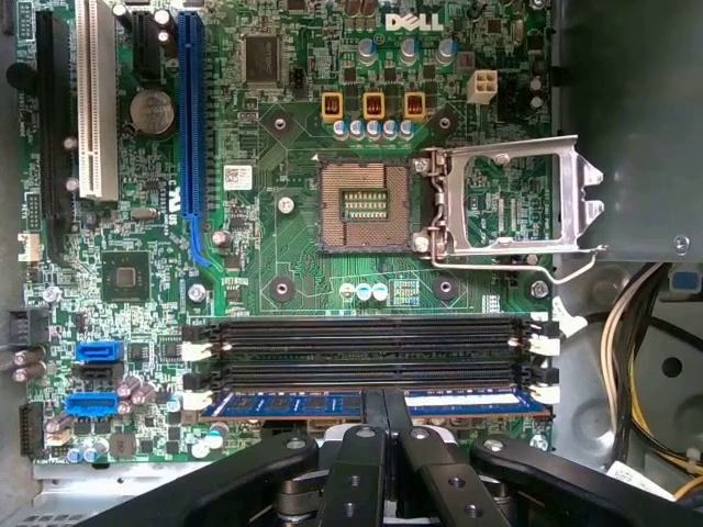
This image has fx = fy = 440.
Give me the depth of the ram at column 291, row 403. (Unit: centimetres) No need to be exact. I'd say 18 cm.
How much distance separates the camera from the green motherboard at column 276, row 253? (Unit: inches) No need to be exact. It's about 8 in away.
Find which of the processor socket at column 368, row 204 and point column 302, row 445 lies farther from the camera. My answer is the processor socket at column 368, row 204.
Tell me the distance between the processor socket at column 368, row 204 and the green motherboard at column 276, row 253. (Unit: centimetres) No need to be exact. My estimate is 5 cm.
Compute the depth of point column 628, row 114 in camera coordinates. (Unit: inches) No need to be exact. 6 in, roughly.
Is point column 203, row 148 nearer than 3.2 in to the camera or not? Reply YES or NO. NO
